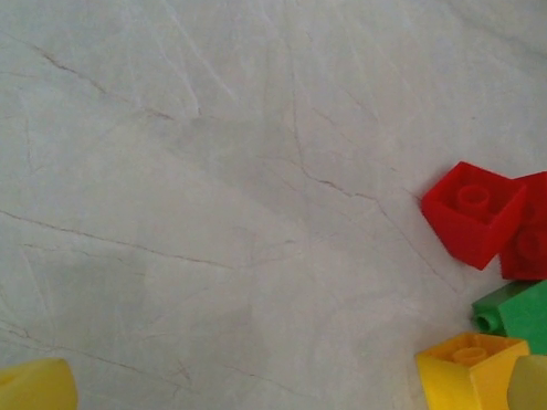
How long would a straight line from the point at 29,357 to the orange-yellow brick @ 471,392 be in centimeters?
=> Around 15.2 cm
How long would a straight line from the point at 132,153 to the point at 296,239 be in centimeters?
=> Around 6.9 cm
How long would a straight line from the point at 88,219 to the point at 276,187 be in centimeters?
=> Around 6.9 cm
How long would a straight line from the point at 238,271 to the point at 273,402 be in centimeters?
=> Around 5.0 cm
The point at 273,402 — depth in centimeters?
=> Around 15.8 cm
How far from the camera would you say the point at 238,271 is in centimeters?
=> Around 16.1 cm
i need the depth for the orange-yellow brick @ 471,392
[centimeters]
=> Around 15.5 cm
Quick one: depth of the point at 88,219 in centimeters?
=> Around 14.6 cm
